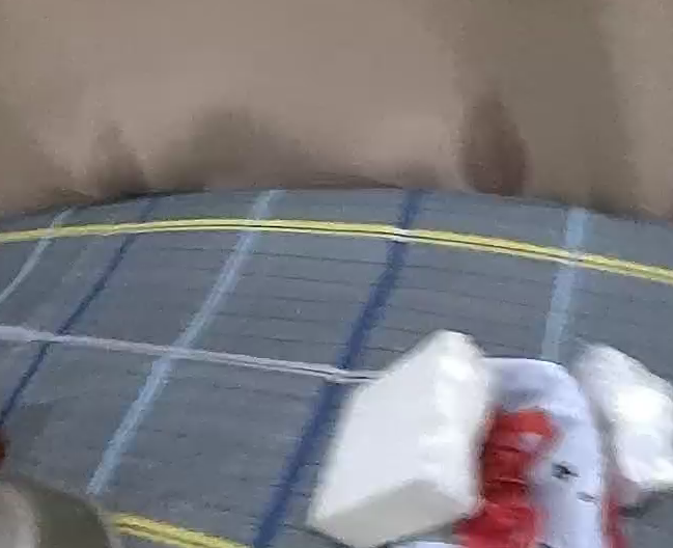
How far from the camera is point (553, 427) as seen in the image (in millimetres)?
237

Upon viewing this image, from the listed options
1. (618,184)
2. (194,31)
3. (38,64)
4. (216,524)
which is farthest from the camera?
(38,64)

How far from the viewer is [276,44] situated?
15.69 inches

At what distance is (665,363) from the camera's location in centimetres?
29.6

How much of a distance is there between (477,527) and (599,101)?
256 mm

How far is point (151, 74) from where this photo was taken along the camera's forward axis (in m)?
0.436

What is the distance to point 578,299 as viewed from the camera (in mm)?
341

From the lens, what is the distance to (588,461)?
0.219m

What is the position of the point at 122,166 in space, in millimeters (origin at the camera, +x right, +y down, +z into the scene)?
(-171, -93, 490)

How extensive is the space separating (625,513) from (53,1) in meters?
0.496

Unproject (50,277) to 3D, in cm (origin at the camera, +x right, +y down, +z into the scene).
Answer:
(-22.6, -1.1, 47.3)

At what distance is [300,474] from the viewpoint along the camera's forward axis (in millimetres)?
281

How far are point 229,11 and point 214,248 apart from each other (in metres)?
0.161

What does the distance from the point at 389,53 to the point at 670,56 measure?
163mm

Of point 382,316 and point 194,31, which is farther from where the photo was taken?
point 194,31

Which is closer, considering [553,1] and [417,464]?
[417,464]

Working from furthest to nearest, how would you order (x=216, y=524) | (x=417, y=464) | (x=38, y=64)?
(x=38, y=64), (x=216, y=524), (x=417, y=464)

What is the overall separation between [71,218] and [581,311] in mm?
423

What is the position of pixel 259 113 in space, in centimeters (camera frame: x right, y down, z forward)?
(-5.5, -11.1, 43.1)

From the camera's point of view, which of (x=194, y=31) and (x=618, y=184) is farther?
(x=194, y=31)

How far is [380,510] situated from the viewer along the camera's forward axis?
0.216 meters

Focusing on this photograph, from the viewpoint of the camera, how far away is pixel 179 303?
1.323 feet

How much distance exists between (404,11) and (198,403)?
24.8 centimetres
